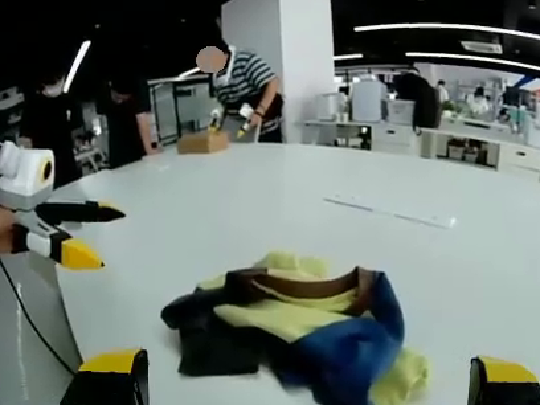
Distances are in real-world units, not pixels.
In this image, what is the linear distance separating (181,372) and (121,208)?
67.1cm

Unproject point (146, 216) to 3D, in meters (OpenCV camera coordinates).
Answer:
(-0.324, 0.031, 0.684)

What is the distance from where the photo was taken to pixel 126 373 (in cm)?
7.4

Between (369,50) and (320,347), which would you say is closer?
(320,347)

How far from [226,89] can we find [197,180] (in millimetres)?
989

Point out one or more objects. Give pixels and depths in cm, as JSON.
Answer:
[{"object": "white bench", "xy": [504, 253], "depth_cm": 34.3}]

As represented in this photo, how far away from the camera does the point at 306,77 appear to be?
3.117 meters

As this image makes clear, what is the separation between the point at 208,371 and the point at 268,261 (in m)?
0.160

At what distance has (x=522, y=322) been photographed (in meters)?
0.208

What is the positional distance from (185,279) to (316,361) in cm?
24.9

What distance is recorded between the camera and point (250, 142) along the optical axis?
165.3cm

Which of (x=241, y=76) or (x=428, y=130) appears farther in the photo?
(x=428, y=130)

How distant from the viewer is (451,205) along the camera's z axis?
1.786 feet

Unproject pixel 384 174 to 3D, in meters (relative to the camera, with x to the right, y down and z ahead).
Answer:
(0.349, -0.092, 0.811)

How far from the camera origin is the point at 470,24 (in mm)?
3509

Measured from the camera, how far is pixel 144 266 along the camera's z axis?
446 mm

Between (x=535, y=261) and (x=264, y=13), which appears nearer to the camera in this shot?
(x=535, y=261)

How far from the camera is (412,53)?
5.127m
